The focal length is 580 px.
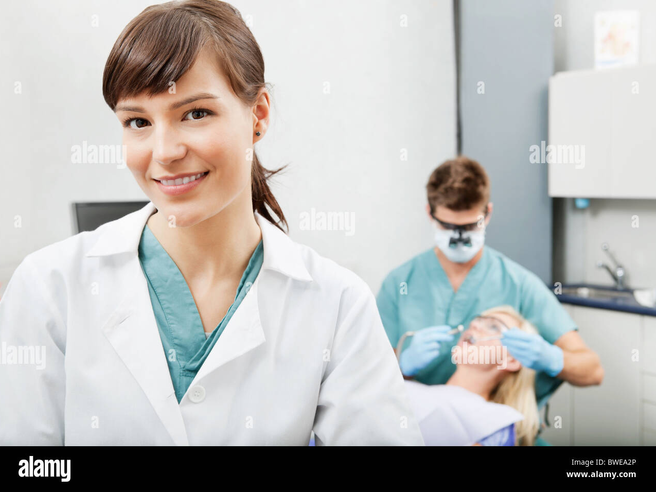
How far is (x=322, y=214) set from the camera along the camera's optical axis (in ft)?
5.10

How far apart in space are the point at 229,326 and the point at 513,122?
179cm

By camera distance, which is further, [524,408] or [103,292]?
[524,408]

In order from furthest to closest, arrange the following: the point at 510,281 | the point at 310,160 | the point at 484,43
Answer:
the point at 484,43 > the point at 510,281 > the point at 310,160

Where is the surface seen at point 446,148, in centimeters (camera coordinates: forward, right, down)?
(197, 40, -33)

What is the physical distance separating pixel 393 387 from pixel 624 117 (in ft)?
5.70

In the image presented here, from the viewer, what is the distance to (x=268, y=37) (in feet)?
4.55

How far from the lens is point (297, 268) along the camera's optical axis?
0.89 meters

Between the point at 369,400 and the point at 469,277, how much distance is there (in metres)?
1.01

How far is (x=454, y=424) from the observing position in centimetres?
152

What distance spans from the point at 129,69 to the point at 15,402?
47cm

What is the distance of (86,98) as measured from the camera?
4.84 ft

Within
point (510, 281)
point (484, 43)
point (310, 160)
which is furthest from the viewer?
point (484, 43)

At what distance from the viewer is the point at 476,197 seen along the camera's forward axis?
176cm

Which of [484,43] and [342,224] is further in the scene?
[484,43]

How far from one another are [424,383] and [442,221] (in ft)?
1.62

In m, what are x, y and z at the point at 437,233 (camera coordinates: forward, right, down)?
(1.77, 0.33, -0.04)

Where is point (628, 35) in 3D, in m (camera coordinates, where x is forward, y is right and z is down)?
(2.25, 1.16, -0.81)

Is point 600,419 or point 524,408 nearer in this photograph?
point 524,408

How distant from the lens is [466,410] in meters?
1.54

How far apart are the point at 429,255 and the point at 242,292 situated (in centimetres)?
102

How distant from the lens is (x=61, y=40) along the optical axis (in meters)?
1.48

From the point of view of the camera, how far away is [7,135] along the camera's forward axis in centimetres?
155
